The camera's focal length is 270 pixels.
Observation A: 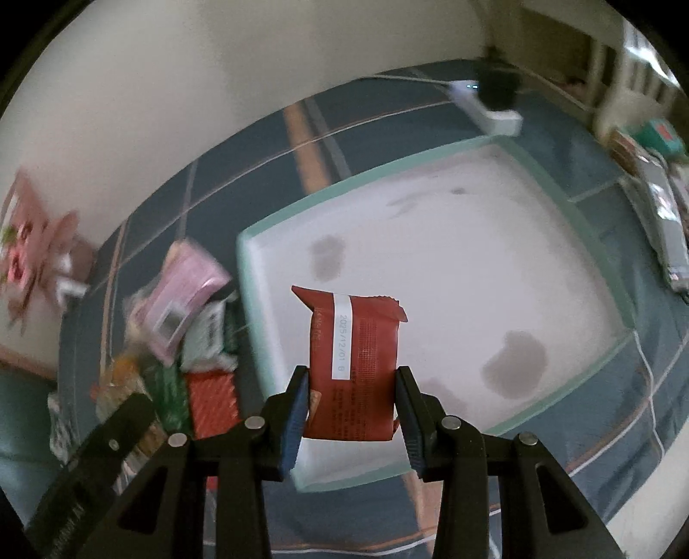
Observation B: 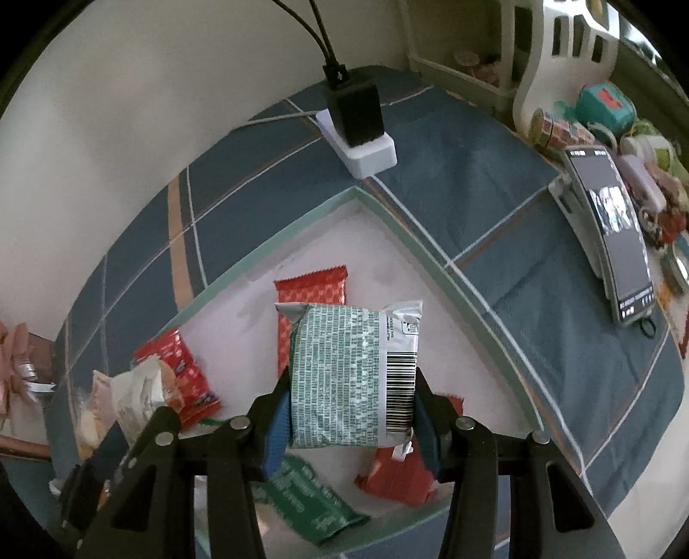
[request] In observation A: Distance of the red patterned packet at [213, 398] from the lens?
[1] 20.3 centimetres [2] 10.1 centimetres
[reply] [1]
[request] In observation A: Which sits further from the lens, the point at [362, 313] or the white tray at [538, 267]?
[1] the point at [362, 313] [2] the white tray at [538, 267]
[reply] [2]
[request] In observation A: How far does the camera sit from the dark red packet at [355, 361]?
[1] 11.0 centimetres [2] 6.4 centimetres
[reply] [1]
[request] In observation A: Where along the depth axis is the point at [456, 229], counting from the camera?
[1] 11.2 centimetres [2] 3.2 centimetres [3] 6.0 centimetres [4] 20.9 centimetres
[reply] [4]
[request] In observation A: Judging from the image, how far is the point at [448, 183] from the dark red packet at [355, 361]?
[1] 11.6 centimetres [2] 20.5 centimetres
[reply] [2]
